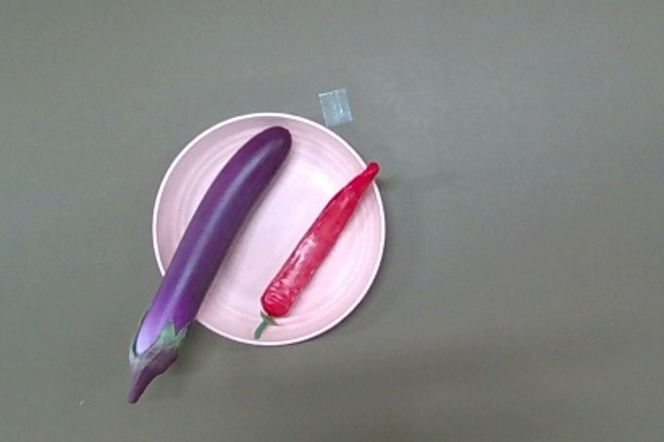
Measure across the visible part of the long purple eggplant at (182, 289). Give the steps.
Physical size ≈ 23.7 cm
Edges: (130, 385), (271, 127)
Size in pixels = √((271 − 130)² + (385 − 127)²) = 294 px
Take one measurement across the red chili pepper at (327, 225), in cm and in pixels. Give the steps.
Physical size ≈ 17.8 cm
Edges: (254, 334), (370, 163)
Size in pixels = √((370 − 254)² + (334 − 163)²) = 207 px
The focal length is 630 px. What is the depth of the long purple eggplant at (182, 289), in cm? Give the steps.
Distance = focal length × physical size ÷ size in pixels = 630 × 23.7 ÷ 294 = 50.8 cm
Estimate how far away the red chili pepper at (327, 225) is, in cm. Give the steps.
Distance = focal length × physical size ÷ size in pixels = 630 × 17.8 ÷ 207 = 54.2 cm
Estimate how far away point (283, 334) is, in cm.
53.3
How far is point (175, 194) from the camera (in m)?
0.535
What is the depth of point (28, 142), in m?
0.554
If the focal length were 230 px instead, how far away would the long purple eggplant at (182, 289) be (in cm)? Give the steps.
Distance = focal length × physical size ÷ size in pixels = 230 × 23.7 ÷ 294 = 18.5 cm
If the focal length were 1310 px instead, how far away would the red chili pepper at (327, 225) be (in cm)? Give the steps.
Distance = focal length × physical size ÷ size in pixels = 1310 × 17.8 ÷ 207 = 112.6 cm
